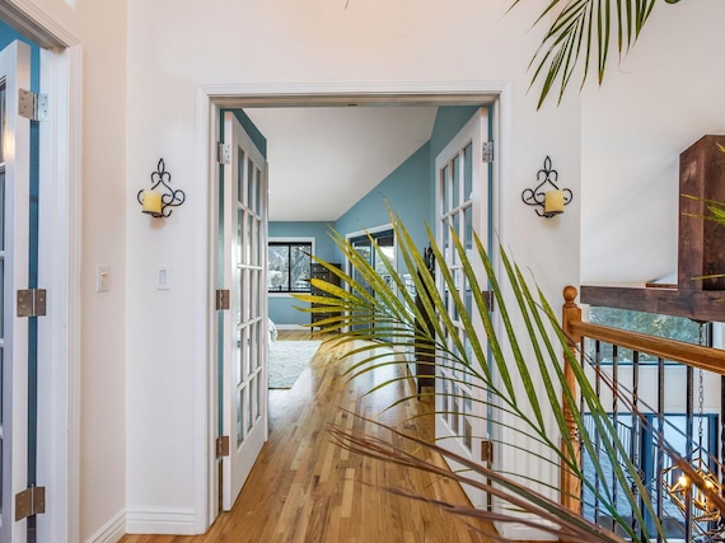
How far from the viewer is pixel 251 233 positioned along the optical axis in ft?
8.08

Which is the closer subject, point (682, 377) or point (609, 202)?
point (609, 202)

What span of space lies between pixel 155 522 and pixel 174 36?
84.9 inches

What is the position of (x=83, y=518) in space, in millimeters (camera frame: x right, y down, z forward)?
(-1076, 951, 1580)

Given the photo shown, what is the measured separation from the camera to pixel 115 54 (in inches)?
68.5

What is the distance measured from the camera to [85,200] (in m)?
1.60

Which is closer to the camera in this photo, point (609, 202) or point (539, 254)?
point (539, 254)

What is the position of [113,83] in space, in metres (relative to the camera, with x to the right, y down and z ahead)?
(-1.06, -0.81, 1.74)

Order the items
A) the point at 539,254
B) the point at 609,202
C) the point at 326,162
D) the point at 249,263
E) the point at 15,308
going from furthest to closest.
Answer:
the point at 326,162 > the point at 609,202 > the point at 249,263 > the point at 539,254 > the point at 15,308

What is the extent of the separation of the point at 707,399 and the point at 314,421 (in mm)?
5795

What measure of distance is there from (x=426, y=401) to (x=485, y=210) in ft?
7.05

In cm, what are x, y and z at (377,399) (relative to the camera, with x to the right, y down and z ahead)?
(13, 114, 362)

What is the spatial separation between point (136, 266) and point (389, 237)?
166 inches

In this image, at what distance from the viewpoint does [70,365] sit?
1.49 meters

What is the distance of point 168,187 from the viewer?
1.80 metres

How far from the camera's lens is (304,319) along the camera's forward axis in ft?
26.9

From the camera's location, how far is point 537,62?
5.69 feet

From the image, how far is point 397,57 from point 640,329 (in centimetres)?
539

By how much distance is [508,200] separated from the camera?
1.77 meters

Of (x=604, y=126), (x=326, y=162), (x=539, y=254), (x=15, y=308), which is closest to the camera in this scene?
(x=15, y=308)

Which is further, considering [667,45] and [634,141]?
[634,141]

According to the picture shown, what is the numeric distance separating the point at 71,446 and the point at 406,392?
9.28ft

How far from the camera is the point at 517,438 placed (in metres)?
1.77
